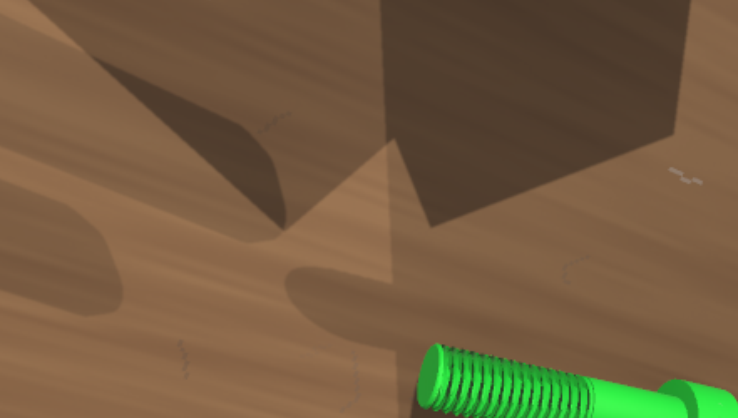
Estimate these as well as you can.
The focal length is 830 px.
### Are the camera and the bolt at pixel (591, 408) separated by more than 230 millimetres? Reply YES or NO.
NO

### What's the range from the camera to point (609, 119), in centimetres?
Approx. 13.8 centimetres

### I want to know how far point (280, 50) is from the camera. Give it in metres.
Approx. 0.131 metres

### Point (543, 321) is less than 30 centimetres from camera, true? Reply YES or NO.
YES

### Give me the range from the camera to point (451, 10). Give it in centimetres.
Approx. 13.0 centimetres

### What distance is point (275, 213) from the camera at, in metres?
Approx. 0.141 metres

